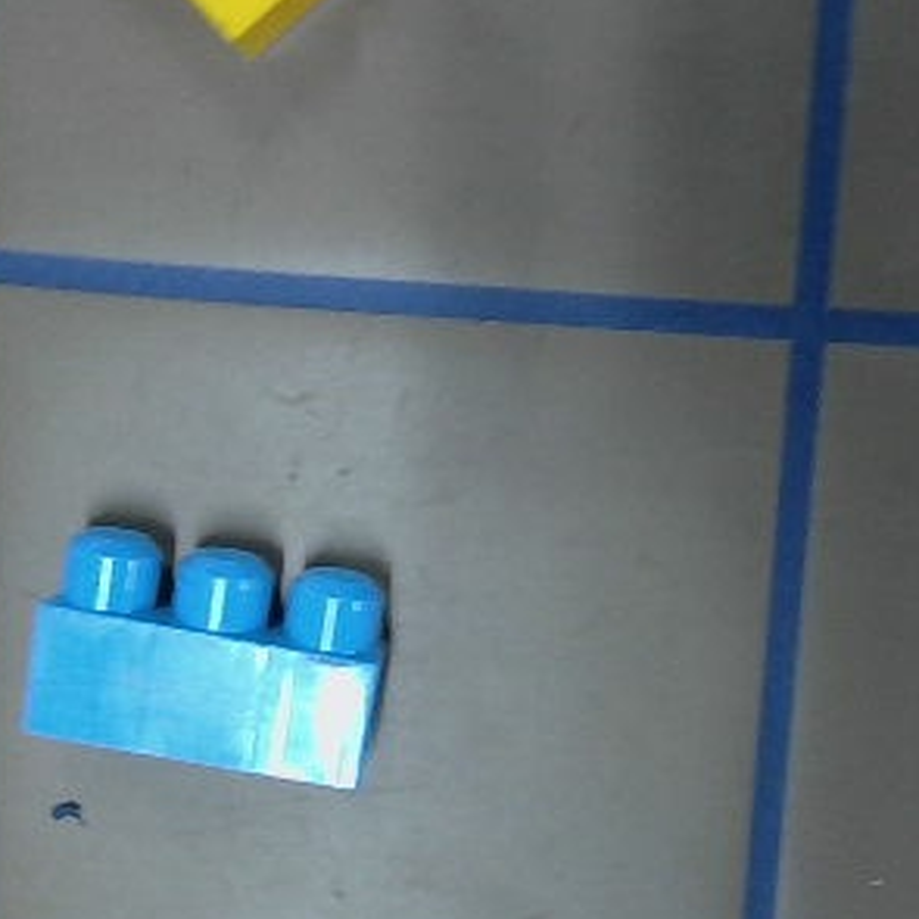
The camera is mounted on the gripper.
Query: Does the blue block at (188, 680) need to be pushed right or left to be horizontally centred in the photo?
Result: Right.
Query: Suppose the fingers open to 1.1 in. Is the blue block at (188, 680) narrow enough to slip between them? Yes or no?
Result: No.
